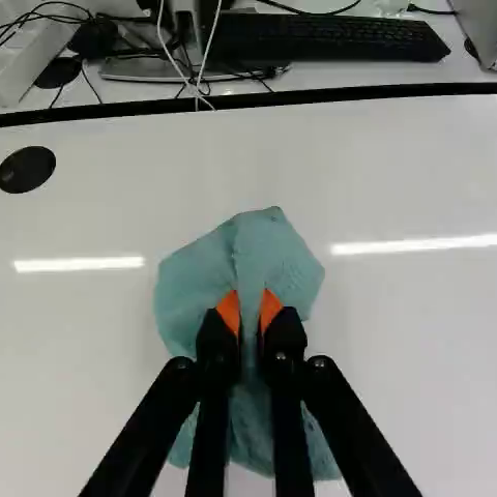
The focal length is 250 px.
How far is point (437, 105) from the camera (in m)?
0.410
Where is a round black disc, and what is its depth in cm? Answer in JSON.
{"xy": [62, 69], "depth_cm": 43.6}
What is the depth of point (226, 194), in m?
0.346
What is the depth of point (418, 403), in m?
0.245
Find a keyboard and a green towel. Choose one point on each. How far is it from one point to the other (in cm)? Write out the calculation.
Keyboard: at (245, 36), depth: about 41.6 cm
Green towel: at (255, 253), depth: about 16.8 cm
Offset in the image plane: about 37.3 cm
Depth offset = 41.6 - 16.8 = 24.8 cm
Straight-line distance = sqrt(offset in the image plane^2 + depth offset^2) = sqrt(37.3^2 + 24.8^2) = 44.8 cm
